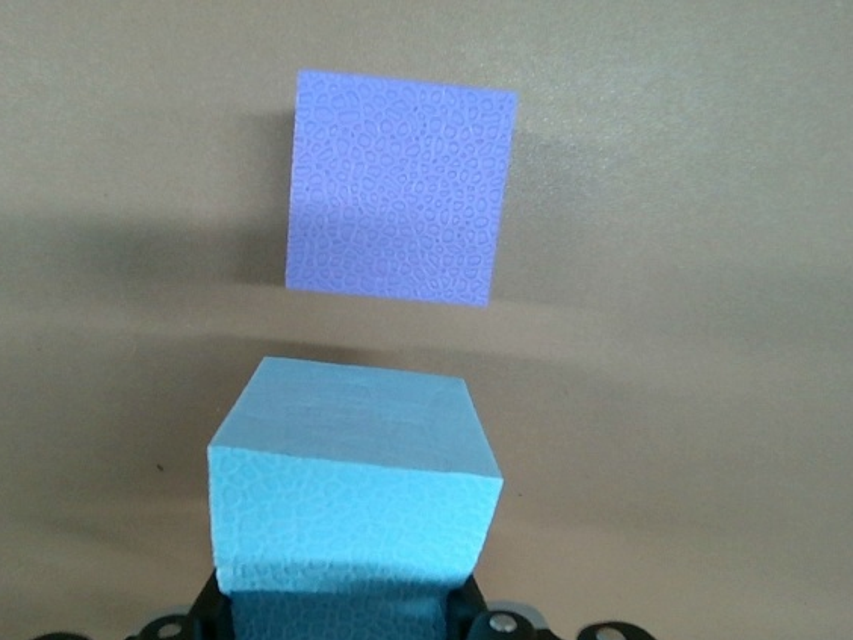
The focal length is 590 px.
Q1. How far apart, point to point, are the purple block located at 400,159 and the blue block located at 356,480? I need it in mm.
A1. 87

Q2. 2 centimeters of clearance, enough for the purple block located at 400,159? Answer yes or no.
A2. no

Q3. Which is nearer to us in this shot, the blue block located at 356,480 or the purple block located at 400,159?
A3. blue block

